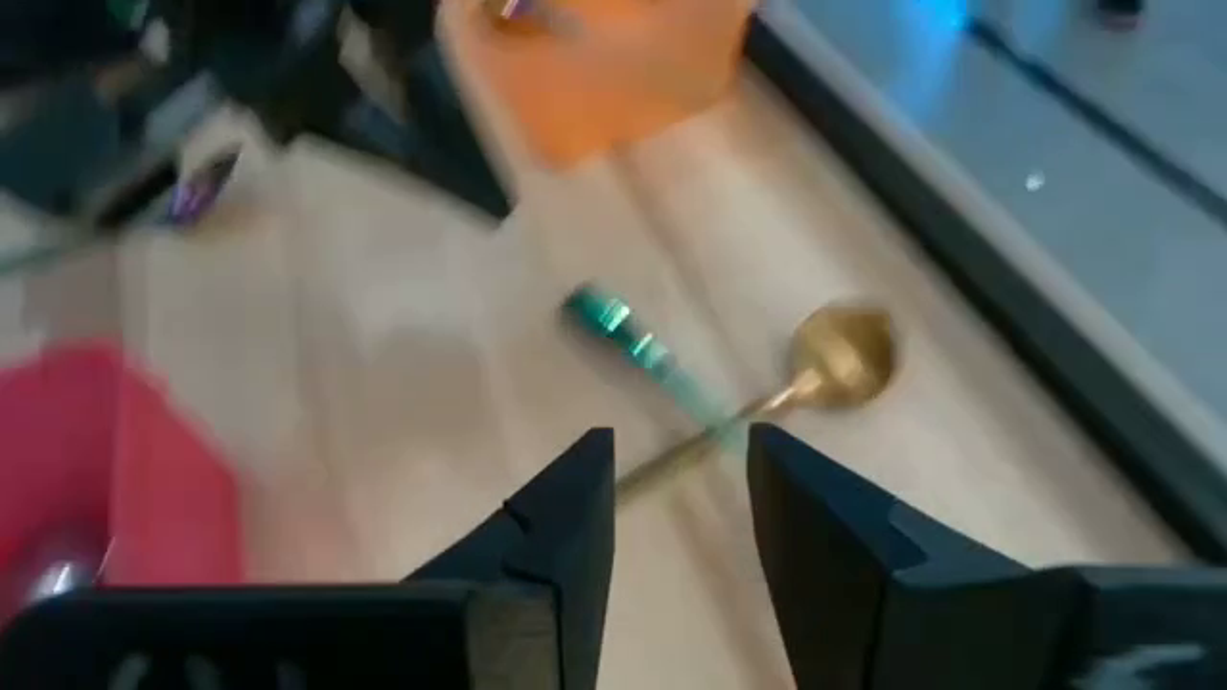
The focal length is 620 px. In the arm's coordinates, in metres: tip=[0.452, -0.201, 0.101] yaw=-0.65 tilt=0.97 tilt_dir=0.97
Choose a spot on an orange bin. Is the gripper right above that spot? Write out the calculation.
Orange bin: at (599, 77)
Spot straight below the gripper: (685, 599)
Error right in the picture ≈ -0.027 m
Error up in the picture ≈ 0.203 m
Picture right, in the arm's axes = (cos(yaw), sin(yaw)) = (cos(-0.65), sin(-0.65)) = (0.796, -0.605)
Picture up, in the arm's axes = (-sin(yaw), cos(yaw)) = (0.605, 0.796)
Move = error right × picture right + error up × picture up = -0.027 × (0.796, -0.605) + 0.203 × (0.605, 0.796) = (0.101, 0.178) m
Target = tip + move = (0.452, -0.201) + (0.101, 0.178) = (0.553, -0.023) m
Length of the move = √(0.101² + 0.178²) = 0.205 m
Lined up (within 0.02 m)? 0.205 ≥ 0.02, so no
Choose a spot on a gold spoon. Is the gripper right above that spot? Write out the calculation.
Gold spoon: at (840, 353)
Spot straight below the gripper: (685, 599)
Error right in the picture ≈ 0.061 m
Error up in the picture ≈ 0.080 m
Picture right, in the arm's axes = (cos(yaw), sin(yaw)) = (cos(-0.65), sin(-0.65)) = (0.796, -0.605)
Picture up, in the arm's axes = (-sin(yaw), cos(yaw)) = (0.605, 0.796)
Move = error right × picture right + error up × picture up = 0.061 × (0.796, -0.605) + 0.080 × (0.605, 0.796) = (0.097, 0.027) m
Target = tip + move = (0.452, -0.201) + (0.097, 0.027) = (0.549, -0.174) m
Length of the move = √(0.097² + 0.027²) = 0.101 m
Lined up (within 0.02 m)? 0.101 ≥ 0.02, so no
